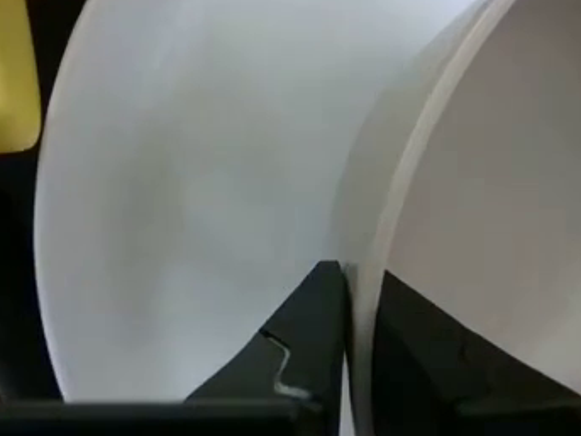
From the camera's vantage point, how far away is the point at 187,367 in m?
0.160

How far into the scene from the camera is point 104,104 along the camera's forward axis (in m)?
0.144

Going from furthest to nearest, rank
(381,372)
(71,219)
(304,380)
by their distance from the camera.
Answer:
(71,219)
(381,372)
(304,380)

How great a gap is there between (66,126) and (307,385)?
0.346ft

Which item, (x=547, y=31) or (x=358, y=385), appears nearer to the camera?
(x=358, y=385)

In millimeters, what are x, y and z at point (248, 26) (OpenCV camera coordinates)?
(-13, -58, 164)

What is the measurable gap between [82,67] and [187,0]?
0.117ft

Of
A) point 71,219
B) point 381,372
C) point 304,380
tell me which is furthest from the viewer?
point 71,219

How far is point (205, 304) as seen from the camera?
0.545ft

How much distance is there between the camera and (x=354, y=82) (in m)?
0.180

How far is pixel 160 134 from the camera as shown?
157 mm

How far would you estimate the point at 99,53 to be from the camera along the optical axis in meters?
0.140

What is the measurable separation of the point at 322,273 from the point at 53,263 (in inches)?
2.98

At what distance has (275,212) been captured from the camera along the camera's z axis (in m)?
0.175

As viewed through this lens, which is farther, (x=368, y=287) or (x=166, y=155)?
(x=166, y=155)

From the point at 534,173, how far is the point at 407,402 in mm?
122

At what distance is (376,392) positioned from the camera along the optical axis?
86 millimetres

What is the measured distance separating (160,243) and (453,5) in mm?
128

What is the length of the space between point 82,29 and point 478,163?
0.115 meters

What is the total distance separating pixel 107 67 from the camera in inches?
5.62

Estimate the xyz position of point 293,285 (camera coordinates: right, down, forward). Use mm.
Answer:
(1, 22, 179)

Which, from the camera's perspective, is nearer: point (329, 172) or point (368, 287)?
point (368, 287)

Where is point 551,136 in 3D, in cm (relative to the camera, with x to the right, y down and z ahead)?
(8.1, -2.5, 16.8)
